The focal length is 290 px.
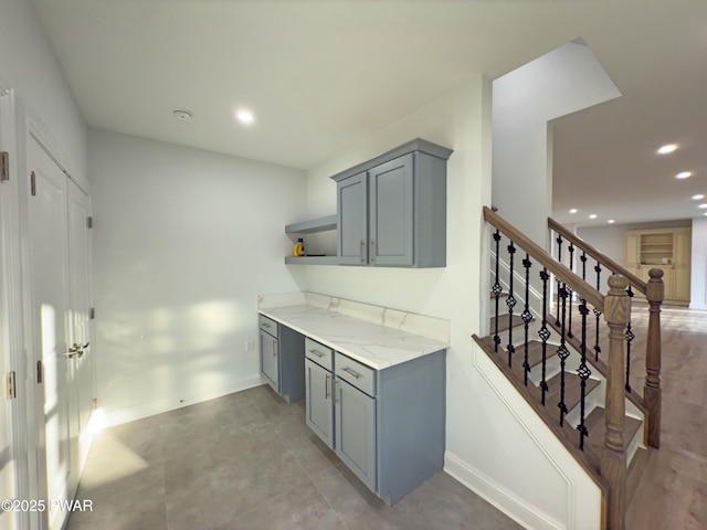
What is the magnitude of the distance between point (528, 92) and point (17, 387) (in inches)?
153

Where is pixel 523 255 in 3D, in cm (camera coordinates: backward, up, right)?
(-296, 10, 174)

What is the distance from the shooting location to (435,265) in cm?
200

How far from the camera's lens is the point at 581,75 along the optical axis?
2.29 m

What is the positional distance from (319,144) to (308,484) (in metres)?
2.90

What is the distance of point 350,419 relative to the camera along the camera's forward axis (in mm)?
1925

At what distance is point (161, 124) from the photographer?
2.50 m

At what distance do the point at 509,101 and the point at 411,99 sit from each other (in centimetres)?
139

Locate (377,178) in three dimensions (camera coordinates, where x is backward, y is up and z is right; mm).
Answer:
(-2135, 641, 176)

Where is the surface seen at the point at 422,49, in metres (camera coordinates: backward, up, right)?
(-1.62, 1.22, 0.39)

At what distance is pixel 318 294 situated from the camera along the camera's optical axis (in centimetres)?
355

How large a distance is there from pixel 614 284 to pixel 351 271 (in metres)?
2.09

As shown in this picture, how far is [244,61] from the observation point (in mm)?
1719

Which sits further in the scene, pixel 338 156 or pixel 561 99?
pixel 338 156

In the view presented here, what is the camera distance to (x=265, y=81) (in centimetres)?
192

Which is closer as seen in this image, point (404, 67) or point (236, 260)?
point (404, 67)

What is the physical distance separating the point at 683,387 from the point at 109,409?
19.3ft

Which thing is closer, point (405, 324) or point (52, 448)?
point (52, 448)

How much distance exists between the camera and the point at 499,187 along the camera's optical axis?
2.96m

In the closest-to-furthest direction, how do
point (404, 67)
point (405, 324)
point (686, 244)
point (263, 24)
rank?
point (263, 24), point (404, 67), point (405, 324), point (686, 244)

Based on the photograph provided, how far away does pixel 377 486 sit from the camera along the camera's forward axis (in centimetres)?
173

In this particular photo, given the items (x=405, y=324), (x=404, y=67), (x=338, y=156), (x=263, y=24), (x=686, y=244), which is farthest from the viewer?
(x=686, y=244)

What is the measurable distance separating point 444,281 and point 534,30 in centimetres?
148
